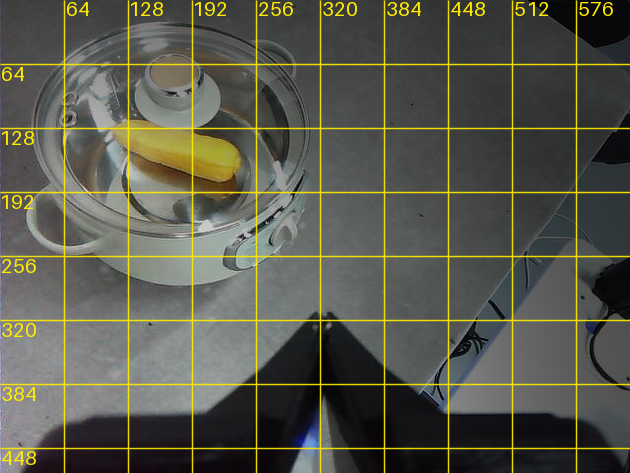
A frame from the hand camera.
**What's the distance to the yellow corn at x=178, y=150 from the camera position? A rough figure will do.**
Roughly 46 cm from the viewpoint.

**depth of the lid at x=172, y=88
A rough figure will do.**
It's roughly 36 cm from the lens.

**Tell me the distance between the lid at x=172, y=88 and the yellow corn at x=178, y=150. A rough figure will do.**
Roughly 11 cm in a straight line.

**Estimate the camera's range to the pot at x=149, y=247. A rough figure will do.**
About 38 cm.

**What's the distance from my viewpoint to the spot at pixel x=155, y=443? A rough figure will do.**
About 5 cm.

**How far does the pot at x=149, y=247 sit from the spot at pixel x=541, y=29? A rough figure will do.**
Approximately 76 cm.

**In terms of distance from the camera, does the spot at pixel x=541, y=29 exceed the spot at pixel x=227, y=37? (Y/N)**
Y

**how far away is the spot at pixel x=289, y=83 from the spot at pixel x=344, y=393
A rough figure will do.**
roughly 43 cm

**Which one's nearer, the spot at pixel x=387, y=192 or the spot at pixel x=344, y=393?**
The spot at pixel x=344, y=393 is nearer.

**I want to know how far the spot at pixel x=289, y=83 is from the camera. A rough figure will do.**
Maybe 47 cm.

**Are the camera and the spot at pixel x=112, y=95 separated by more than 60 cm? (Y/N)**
N

